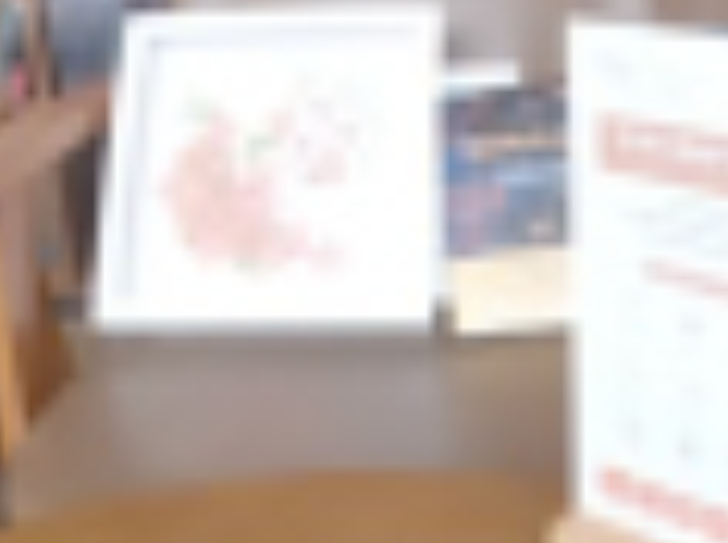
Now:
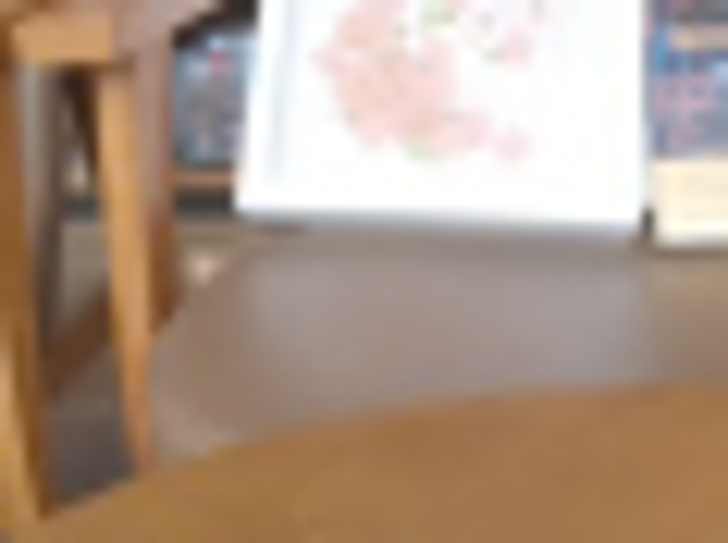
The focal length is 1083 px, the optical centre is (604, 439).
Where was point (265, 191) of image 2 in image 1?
[119, 308]
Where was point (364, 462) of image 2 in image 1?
[89, 540]
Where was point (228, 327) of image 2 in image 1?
[90, 426]
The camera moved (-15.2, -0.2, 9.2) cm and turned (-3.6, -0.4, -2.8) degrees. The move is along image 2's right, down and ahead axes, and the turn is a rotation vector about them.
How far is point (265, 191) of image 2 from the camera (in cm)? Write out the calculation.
Match in image 1: (119, 308)
Lens distortion: too large to triangulate
Estimated depth: about 75.3 cm
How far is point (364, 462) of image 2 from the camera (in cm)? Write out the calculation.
Match in image 1: (89, 540)
Lens distortion: too large to triangulate
Estimated depth: about 36.7 cm
